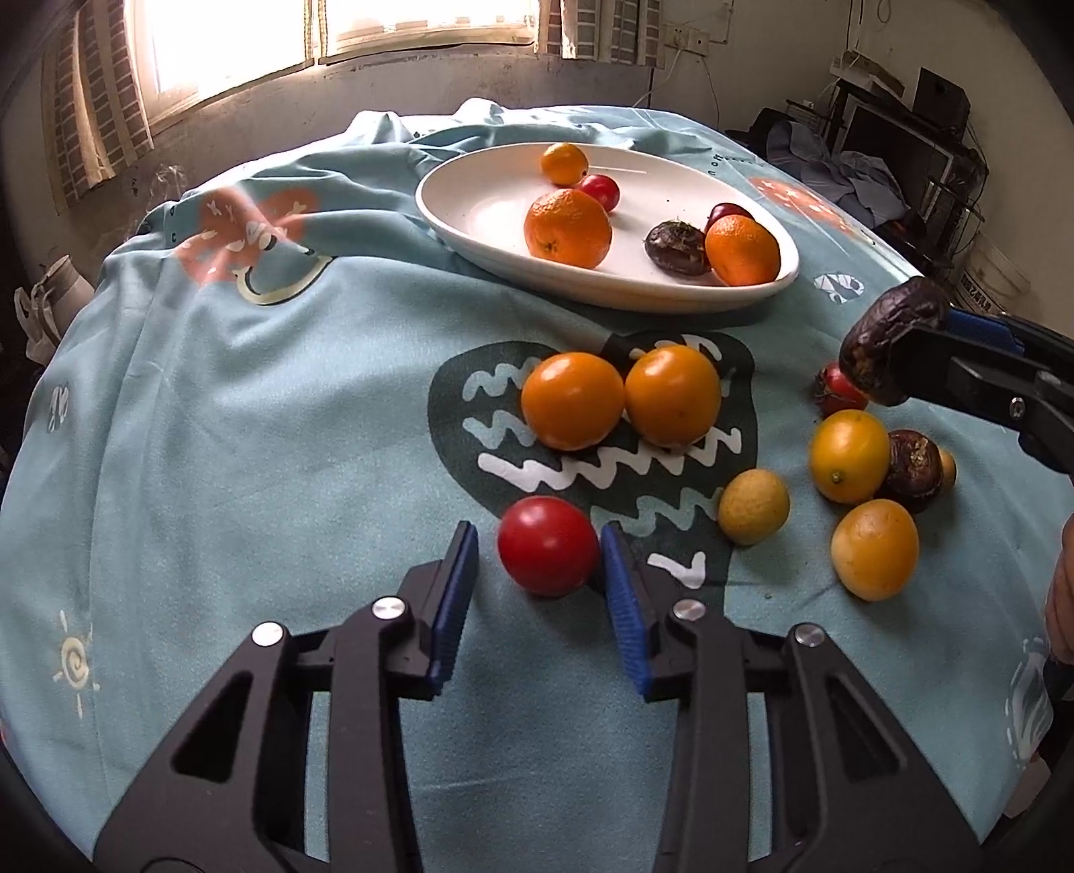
the red tomato width across (m) ... 0.028
distance camera to the red tomato (m) ... 0.107
